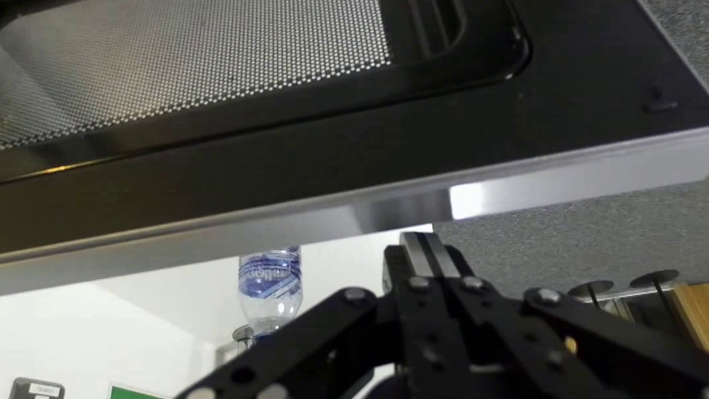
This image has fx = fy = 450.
<question>What distance separates the open microwave door @ (259, 122) from the camera, in cm? No need to be exact. Reply in plain English.</question>
<answer>Roughly 15 centimeters.</answer>
<question>Report the depth value at point (114, 9). [cm] No need to be exact. Reply in plain English.</question>
<answer>Maybe 25 centimeters.</answer>
<question>How far is the open microwave door @ (259, 122) away from point (529, 367), in cm? No need to be exact. Reply in plain English.</question>
<answer>About 11 centimeters apart.</answer>
<question>Which is closer: point (581, 388), point (361, 88)? Reply in plain English.</question>
<answer>point (581, 388)</answer>
